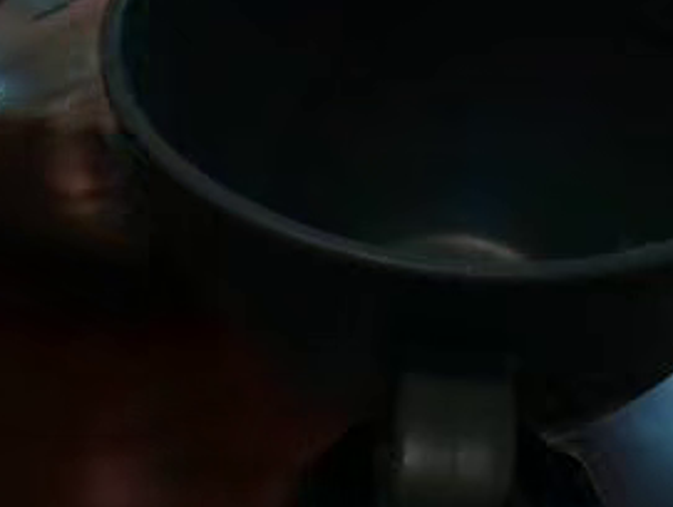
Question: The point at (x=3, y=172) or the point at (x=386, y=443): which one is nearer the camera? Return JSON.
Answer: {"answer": "point at (x=386, y=443)"}

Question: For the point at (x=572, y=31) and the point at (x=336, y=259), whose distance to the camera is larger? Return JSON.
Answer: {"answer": "point at (x=572, y=31)"}

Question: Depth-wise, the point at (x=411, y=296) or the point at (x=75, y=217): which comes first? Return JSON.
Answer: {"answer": "point at (x=411, y=296)"}

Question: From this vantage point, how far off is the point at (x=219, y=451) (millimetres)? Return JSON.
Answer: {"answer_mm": 240}

